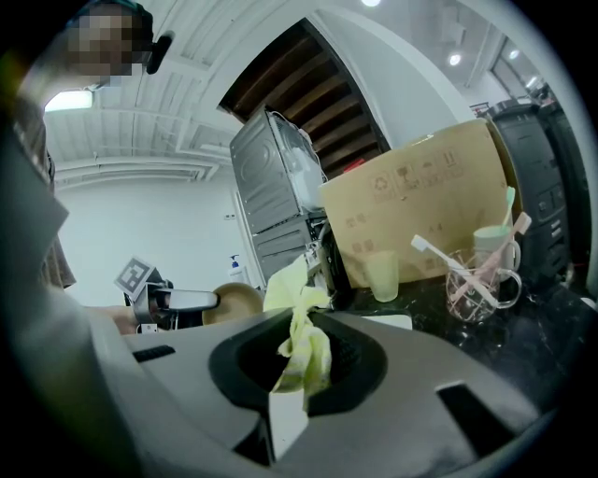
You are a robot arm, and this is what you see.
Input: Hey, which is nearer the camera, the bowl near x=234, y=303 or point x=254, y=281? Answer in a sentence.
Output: That's the bowl near x=234, y=303.
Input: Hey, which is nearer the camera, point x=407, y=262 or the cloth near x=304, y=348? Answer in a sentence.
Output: That's the cloth near x=304, y=348.
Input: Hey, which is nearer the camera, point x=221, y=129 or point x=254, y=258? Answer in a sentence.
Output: That's point x=221, y=129.
